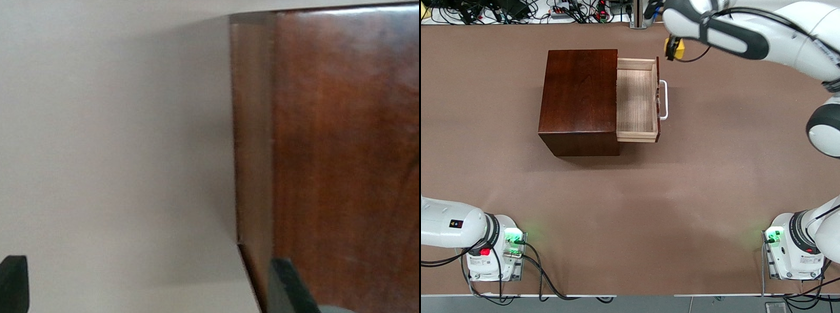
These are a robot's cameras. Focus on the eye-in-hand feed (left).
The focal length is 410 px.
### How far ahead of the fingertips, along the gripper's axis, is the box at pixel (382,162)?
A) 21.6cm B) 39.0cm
A

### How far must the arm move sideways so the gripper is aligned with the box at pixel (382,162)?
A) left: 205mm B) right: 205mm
B

